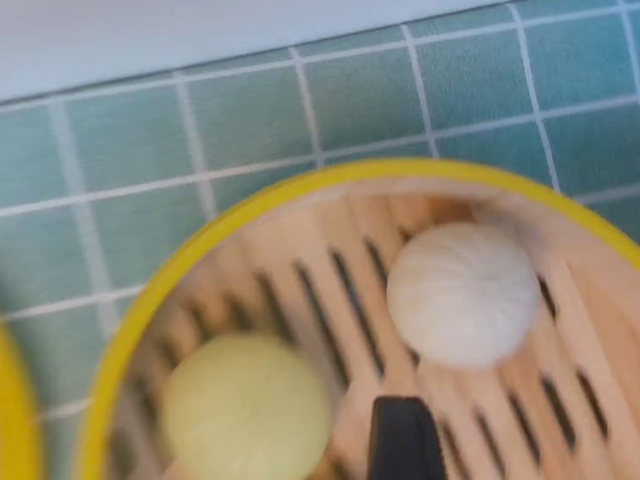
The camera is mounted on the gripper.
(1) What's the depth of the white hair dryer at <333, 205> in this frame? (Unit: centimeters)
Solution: This photo doesn't show any white hair dryer.
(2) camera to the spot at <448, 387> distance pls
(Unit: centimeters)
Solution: 28.5 centimeters
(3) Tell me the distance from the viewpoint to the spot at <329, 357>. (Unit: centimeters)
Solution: 27.6 centimeters
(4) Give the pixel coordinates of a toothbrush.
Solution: I can't find the toothbrush in this picture.
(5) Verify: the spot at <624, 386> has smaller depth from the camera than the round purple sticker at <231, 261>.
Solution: I can't tell, because I don't see any round purple sticker.
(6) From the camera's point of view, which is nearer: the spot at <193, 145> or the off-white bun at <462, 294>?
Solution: the off-white bun at <462, 294>
